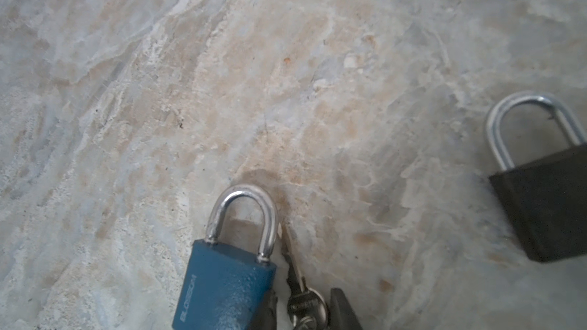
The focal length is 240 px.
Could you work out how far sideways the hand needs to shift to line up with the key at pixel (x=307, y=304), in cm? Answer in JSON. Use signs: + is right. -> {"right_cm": 0.5}
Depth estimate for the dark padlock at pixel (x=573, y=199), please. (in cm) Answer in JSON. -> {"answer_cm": 7.4}
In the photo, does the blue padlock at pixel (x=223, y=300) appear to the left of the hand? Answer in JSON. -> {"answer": true}
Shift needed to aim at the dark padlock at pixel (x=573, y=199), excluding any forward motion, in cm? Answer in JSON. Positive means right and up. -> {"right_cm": 8.5, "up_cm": 4.6}
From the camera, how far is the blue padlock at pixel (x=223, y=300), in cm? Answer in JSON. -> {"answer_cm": 9.5}
